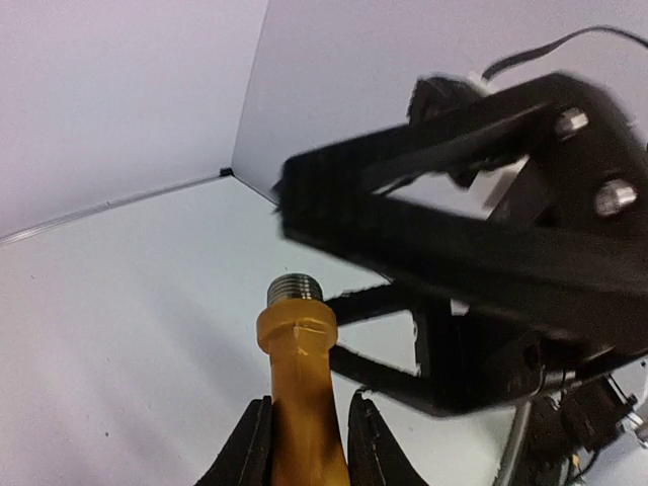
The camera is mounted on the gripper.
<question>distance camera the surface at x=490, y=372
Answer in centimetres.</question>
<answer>10.1 centimetres</answer>
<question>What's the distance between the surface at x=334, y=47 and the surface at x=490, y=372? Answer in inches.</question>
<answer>23.1 inches</answer>
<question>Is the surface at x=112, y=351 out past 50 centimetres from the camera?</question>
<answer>no</answer>
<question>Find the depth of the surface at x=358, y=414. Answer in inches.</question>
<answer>3.1 inches</answer>
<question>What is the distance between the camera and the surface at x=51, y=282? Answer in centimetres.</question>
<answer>36.5 centimetres</answer>
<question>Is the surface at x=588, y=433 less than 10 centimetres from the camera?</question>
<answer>no</answer>
